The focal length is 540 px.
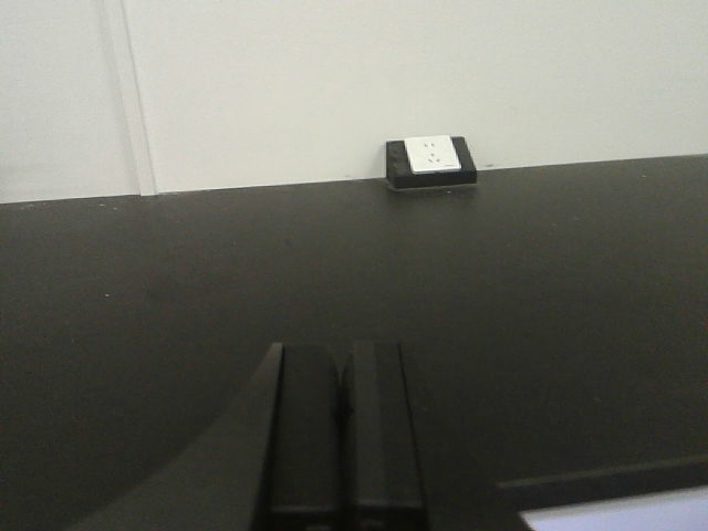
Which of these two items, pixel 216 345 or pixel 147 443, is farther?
pixel 216 345

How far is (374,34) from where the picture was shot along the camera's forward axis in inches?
36.17

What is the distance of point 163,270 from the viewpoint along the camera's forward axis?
2.123ft

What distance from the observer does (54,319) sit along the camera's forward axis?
0.544 m

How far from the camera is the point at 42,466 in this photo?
1.171ft

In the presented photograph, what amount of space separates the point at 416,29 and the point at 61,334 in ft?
2.350

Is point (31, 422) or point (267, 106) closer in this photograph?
point (31, 422)

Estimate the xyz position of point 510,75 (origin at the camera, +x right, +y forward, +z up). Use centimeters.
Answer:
(30.0, 97.1, 29.3)

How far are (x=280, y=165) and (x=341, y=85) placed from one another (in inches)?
6.90

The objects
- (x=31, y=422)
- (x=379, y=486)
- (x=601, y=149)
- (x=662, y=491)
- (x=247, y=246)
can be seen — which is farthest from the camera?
(x=601, y=149)

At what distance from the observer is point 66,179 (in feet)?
3.105

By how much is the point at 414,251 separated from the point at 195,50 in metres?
0.512

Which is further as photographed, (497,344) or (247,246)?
(247,246)

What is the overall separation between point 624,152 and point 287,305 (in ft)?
2.660

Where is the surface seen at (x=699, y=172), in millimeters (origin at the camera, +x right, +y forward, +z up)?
(620, 951, 120)

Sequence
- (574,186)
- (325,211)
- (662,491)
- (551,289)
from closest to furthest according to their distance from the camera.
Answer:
(662,491) → (551,289) → (325,211) → (574,186)

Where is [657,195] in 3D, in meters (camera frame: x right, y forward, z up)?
(0.482, 0.838, 0.071)

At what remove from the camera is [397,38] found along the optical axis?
0.925 meters

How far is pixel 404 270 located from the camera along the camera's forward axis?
24.34 inches

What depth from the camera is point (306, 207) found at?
2.814 ft

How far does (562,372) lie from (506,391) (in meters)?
0.054

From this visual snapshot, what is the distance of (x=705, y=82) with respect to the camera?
101.7 centimetres

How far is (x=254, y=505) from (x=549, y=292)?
0.535 metres
